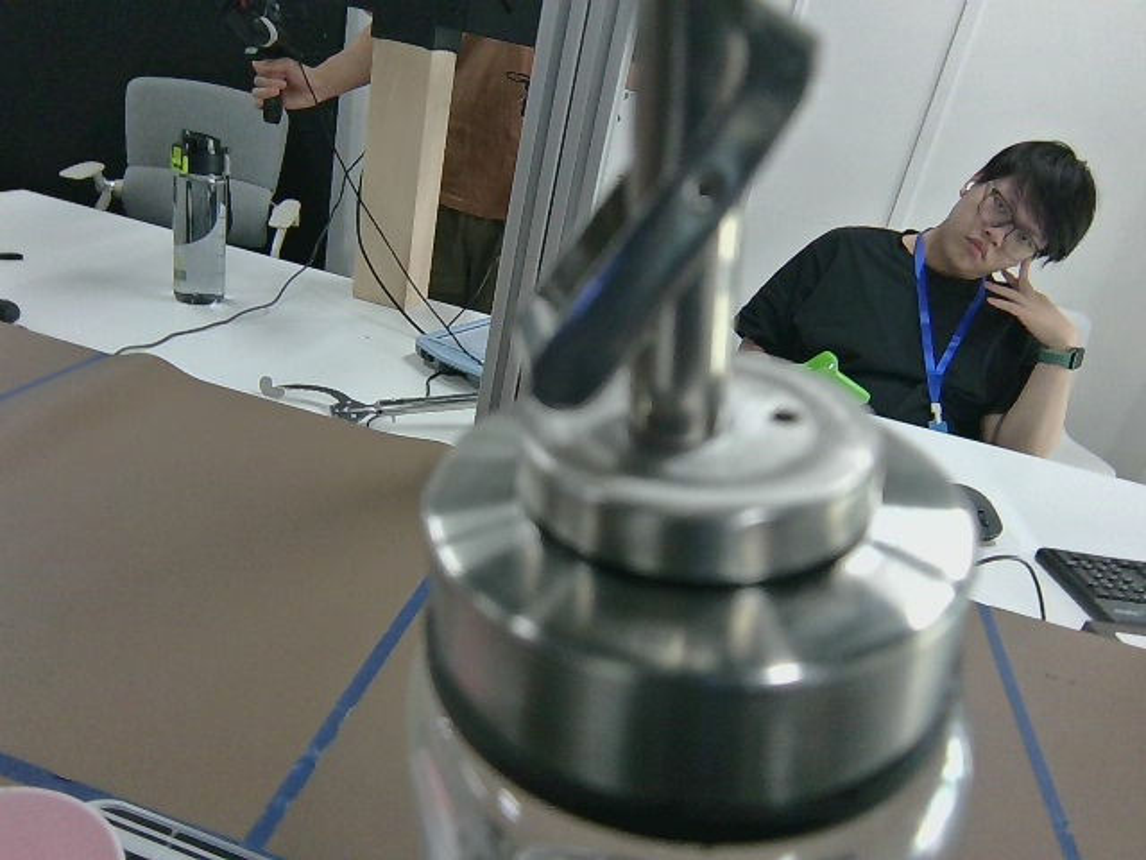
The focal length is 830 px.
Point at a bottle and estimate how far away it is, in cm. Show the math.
Pixel: (201, 162)
Endpoints: (200, 133), (200, 303)
Apparent size = 303 − 133 = 170 px
True size ≈ 23.6 cm
Depth = focal length × true size / apparent size = 830 × 23.6 / 170 = 115.2 cm
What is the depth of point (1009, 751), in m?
0.52
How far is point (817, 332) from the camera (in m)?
1.53
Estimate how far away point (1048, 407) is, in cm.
139.1
